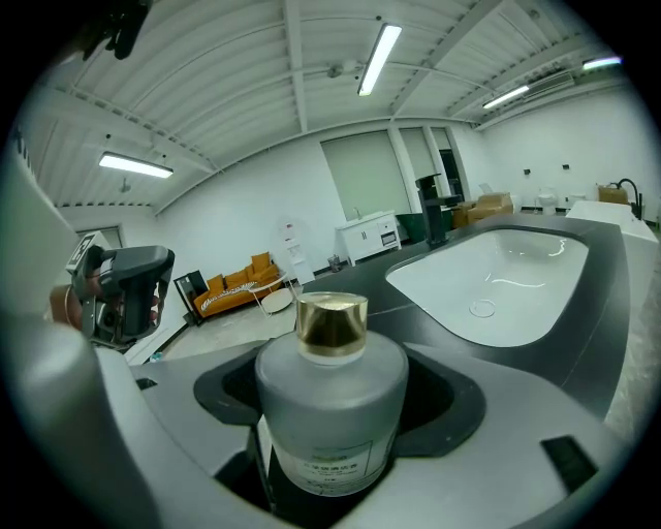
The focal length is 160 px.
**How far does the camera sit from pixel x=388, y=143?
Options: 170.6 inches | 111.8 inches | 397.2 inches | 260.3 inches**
111.8 inches

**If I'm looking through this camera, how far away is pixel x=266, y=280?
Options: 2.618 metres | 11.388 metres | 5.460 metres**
2.618 metres

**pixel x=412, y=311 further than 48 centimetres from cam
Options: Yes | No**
No

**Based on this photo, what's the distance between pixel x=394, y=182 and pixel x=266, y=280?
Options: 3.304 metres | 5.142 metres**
3.304 metres

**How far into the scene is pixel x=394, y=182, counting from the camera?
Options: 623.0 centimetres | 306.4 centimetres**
306.4 centimetres

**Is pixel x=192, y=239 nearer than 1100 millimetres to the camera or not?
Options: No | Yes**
No

